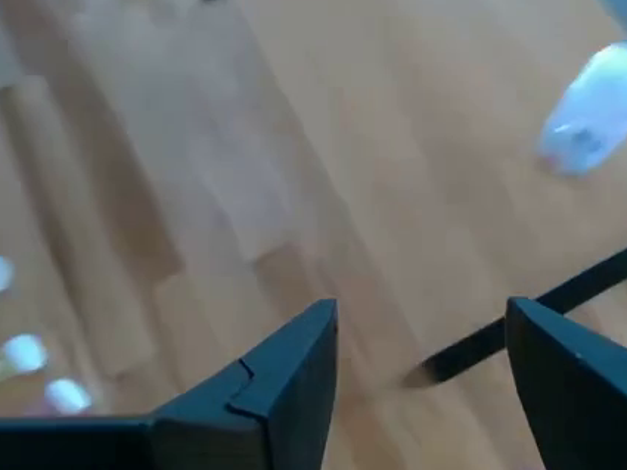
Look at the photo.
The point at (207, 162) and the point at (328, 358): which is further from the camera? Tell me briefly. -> Farther: the point at (207, 162)
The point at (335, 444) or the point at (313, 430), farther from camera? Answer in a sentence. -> The point at (335, 444) lies farther out.
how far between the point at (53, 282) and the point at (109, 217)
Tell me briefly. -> Straight line: 6.3 cm.
